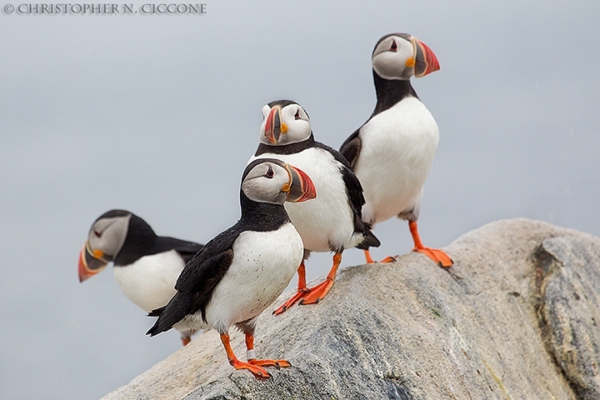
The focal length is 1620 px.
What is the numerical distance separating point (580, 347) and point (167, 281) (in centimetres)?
365

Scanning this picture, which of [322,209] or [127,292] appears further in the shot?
[127,292]

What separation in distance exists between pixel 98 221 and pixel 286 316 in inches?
227

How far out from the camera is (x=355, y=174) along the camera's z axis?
10.9 metres

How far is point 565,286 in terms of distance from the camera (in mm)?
12992

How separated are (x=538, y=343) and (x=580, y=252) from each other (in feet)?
5.71

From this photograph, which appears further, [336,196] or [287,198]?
[336,196]

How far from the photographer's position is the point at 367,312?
9398 mm

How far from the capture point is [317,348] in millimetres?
8320

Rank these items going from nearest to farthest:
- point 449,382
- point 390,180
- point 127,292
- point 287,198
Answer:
1. point 287,198
2. point 449,382
3. point 390,180
4. point 127,292

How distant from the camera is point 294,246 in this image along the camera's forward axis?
25.5 ft

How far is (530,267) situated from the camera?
13547mm

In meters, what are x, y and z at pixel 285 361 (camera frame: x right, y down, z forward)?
(-0.07, 0.79, 7.94)

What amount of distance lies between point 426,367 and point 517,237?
4817 millimetres

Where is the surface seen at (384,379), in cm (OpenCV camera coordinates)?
(46, 97, 875)

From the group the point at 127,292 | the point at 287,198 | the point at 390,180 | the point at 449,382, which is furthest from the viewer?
the point at 127,292

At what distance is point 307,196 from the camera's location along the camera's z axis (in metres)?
8.05

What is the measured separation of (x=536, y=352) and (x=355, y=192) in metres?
2.79

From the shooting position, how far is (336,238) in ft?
32.6

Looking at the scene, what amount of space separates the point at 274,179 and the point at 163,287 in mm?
6219

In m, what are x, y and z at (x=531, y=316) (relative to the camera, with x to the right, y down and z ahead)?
(1.82, 0.91, 12.77)

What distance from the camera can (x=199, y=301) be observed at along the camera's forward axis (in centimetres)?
782

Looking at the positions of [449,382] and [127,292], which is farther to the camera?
[127,292]
